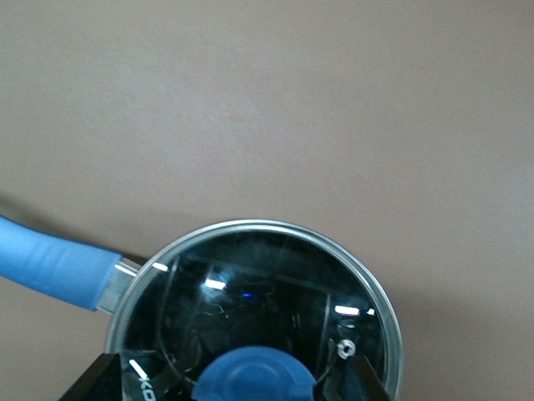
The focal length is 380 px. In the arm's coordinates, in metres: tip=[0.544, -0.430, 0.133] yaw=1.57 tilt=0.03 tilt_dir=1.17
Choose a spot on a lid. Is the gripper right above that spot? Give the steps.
Lid: at (246, 282)
Where the gripper would land: (235, 349)
Error right in the picture ≈ 0.005 m
Error up in the picture ≈ 0.020 m
Picture right, in the arm's axes = (cos(yaw), sin(yaw)) = (cos(1.57), sin(1.57)) = (0.001, 1.000)
Picture up, in the arm's axes = (-sin(yaw), cos(yaw)) = (-1.000, 0.001)
Move = error right × picture right + error up × picture up = 0.005 × (0.001, 1.000) + 0.020 × (-1.000, 0.001) = (-0.020, 0.005) m
New position = tip + move = (0.544, -0.430) + (-0.020, 0.005) = (0.524, -0.425) m
Length of the move = √((-0.020)² + 0.005²) = 0.021 m
Lined up (within 0.02 m)? 0.021 ≥ 0.02, so no
